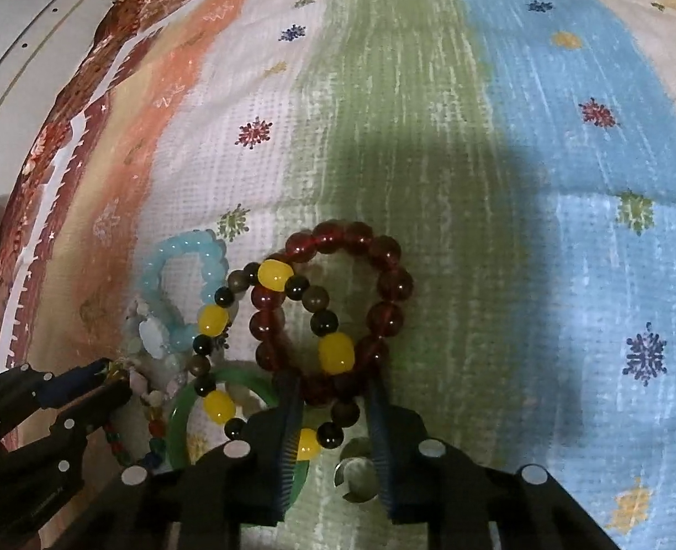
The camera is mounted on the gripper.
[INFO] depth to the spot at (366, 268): 5.3 in
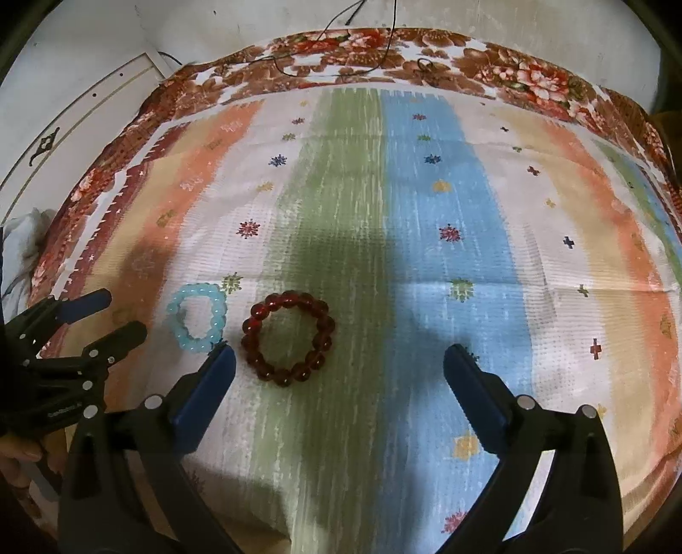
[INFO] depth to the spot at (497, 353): 6.4 in
